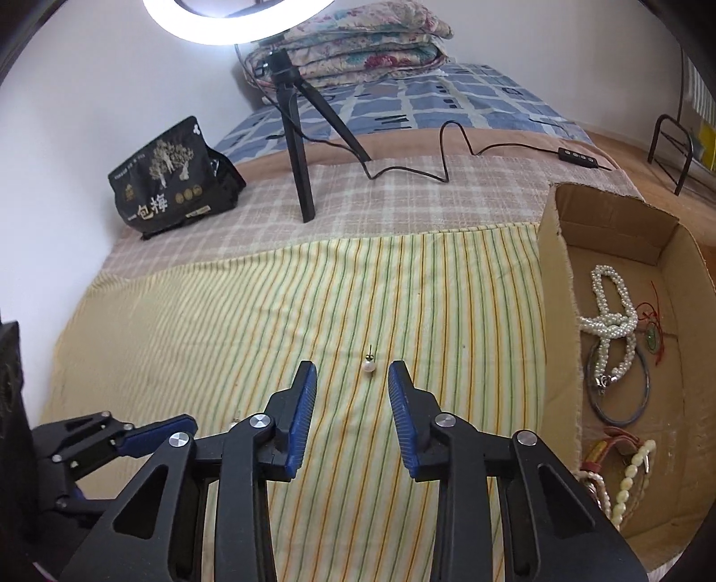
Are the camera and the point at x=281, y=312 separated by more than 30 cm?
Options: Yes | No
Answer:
No
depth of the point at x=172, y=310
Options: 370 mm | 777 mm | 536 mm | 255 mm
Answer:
255 mm
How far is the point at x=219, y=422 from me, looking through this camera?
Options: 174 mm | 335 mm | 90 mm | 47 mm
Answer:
174 mm
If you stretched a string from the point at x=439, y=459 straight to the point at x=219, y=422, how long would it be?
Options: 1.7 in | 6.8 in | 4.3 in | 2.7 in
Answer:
6.8 in
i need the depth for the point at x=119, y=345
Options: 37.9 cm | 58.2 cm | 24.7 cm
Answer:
24.7 cm
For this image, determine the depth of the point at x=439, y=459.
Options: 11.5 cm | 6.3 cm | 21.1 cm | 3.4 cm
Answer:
6.3 cm
